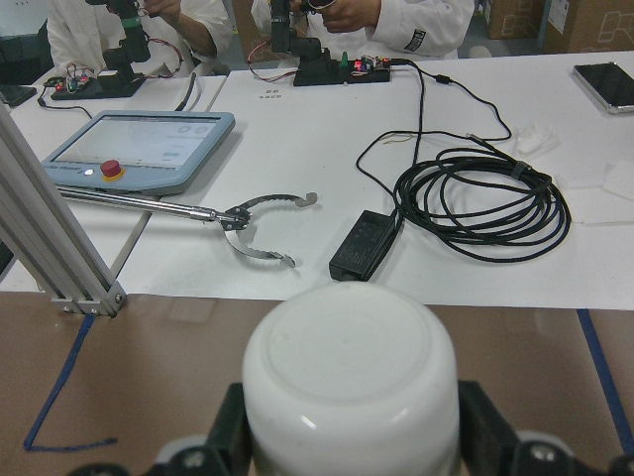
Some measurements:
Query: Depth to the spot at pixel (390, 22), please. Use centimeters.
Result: 113.2 centimetres
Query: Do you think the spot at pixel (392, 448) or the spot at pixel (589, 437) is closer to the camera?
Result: the spot at pixel (392, 448)
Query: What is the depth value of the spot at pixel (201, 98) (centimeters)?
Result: 95.6 centimetres
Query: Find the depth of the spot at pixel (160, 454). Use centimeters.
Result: 37.0 centimetres
